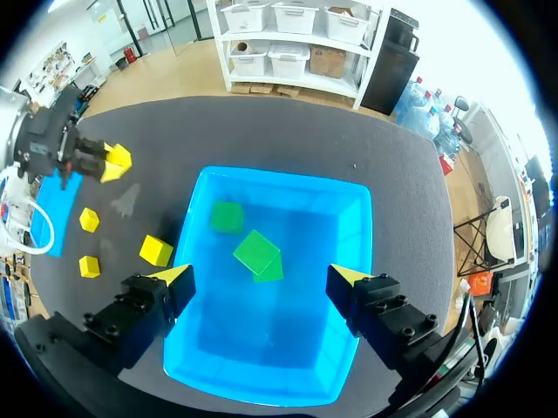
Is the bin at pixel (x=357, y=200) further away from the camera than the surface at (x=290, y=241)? no
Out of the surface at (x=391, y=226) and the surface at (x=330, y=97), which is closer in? the surface at (x=391, y=226)
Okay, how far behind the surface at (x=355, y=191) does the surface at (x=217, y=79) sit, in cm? 135.9 centimetres
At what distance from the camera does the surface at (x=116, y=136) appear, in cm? 31.9 centimetres
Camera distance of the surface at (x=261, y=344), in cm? 16.8 centimetres
